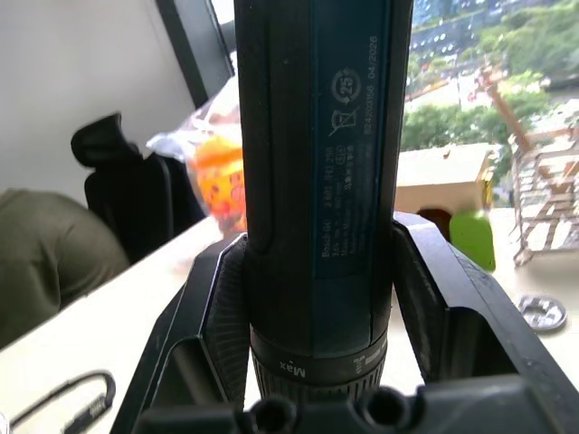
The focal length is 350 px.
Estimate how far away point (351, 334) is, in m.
0.081
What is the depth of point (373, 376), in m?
0.090
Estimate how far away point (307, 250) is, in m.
0.073
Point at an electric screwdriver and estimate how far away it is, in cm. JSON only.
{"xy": [322, 77], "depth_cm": 6.2}
